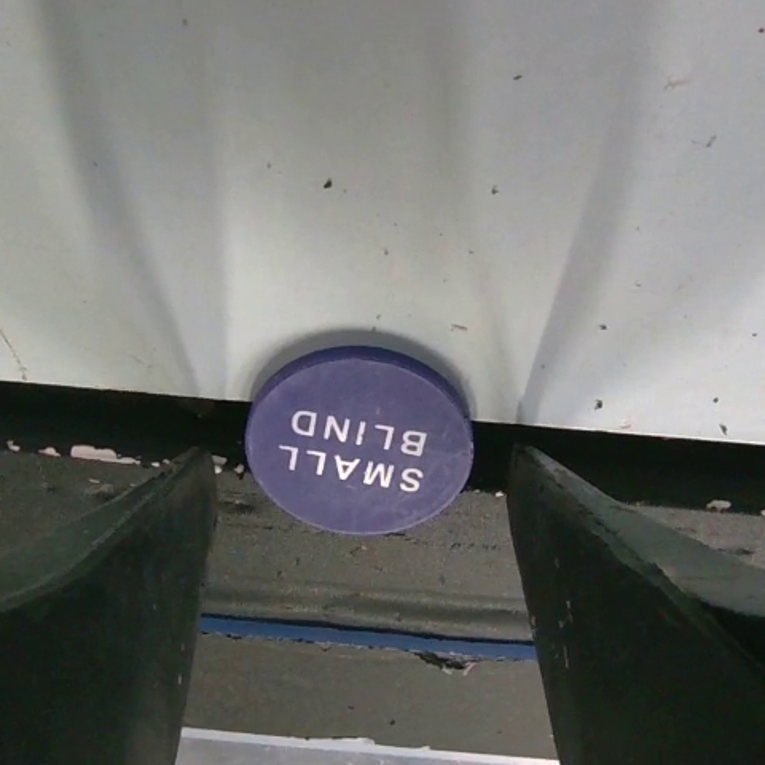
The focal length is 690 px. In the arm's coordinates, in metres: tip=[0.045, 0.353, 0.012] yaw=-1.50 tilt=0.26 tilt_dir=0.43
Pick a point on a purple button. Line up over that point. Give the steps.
Purple button: at (357, 421)
Where the gripper would land: (363, 464)
Error right in the picture ≈ -0.001 m
Error up in the picture ≈ 0.015 m
Picture right, in the arm's axes = (cos(yaw), sin(yaw)) = (cos(-1.50), sin(-1.50)) = (0.071, -0.997)
Picture up, in the arm's axes = (-sin(yaw), cos(yaw)) = (0.997, 0.071)
Move = error right × picture right + error up × picture up = -0.001 × (0.071, -0.997) + 0.015 × (0.997, 0.071) = (0.015, 0.002) m
New position = tip + move = (0.045, 0.353) + (0.015, 0.002) = (0.060, 0.355) m
Distance to move = √(0.015² + 0.002²) = 0.015 m
Lined up before moving (within 0.02 m)? 0.015 < 0.02, so yes
